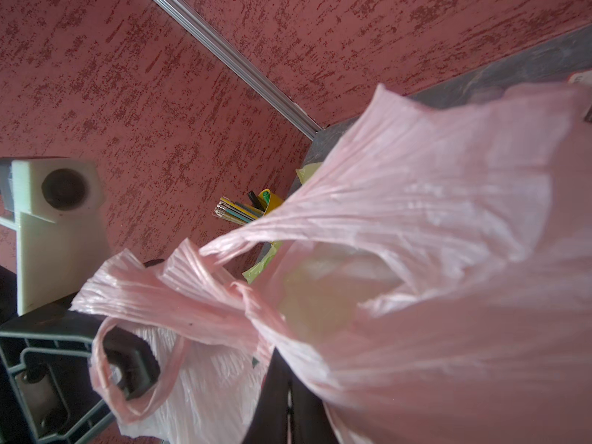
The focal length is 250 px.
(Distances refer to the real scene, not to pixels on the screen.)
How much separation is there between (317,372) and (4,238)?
70.6 centimetres

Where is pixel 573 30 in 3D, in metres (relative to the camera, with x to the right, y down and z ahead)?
(0.346, -0.223, 0.324)

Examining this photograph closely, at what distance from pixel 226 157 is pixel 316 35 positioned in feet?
1.128

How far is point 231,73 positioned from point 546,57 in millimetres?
620

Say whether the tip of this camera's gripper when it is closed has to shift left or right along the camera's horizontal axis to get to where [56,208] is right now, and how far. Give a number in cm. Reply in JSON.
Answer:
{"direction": "left", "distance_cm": 13.2}

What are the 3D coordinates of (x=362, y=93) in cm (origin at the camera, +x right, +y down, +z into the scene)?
(15.1, -27.6, 57.5)

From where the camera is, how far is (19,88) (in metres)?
0.456

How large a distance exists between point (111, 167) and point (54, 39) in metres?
0.252

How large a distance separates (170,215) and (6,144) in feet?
1.048

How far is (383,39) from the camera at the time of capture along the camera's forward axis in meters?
0.440

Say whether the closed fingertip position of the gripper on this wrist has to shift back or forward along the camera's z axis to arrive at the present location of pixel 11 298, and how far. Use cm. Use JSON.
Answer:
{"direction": "forward", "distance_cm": 6.6}

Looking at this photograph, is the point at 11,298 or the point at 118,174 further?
the point at 118,174

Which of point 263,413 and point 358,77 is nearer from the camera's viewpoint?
point 263,413

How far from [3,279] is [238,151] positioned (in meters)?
0.572

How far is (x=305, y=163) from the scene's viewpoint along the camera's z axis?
0.723 metres

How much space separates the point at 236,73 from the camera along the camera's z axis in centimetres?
66.3

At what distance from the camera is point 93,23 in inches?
19.83

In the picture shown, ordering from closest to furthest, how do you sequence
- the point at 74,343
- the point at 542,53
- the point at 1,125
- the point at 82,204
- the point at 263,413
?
the point at 263,413 → the point at 74,343 → the point at 82,204 → the point at 542,53 → the point at 1,125

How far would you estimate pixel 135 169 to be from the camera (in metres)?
0.567

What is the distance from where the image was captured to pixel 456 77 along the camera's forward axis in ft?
1.378

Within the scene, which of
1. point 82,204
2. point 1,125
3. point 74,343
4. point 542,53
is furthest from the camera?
point 1,125

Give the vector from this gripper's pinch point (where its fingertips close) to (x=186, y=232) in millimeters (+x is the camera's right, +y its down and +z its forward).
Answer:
(-283, -25, 541)

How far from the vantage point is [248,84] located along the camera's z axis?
0.681 metres

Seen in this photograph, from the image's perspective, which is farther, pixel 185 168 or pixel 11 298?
pixel 185 168

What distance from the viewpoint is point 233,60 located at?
63.7 cm

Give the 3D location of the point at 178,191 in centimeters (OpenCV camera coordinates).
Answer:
(-30.0, -7.4, 61.8)

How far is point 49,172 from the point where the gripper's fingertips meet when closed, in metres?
0.155
